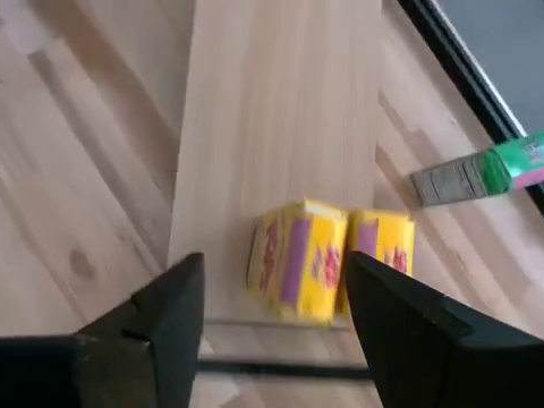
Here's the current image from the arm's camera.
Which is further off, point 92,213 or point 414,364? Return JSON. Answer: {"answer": "point 92,213"}
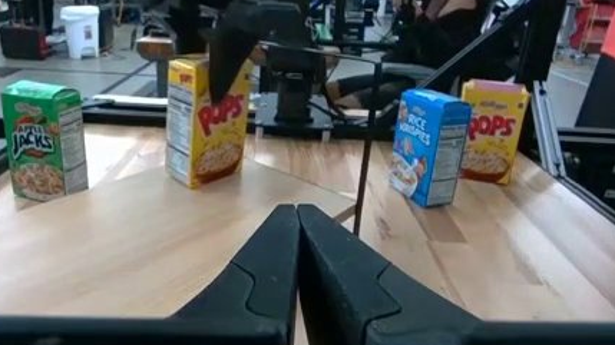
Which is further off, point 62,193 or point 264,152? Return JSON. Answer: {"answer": "point 264,152"}
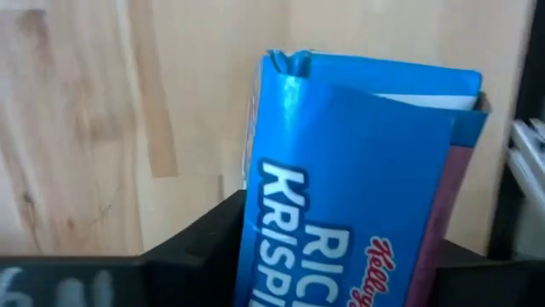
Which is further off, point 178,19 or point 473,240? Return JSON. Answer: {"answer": "point 473,240"}
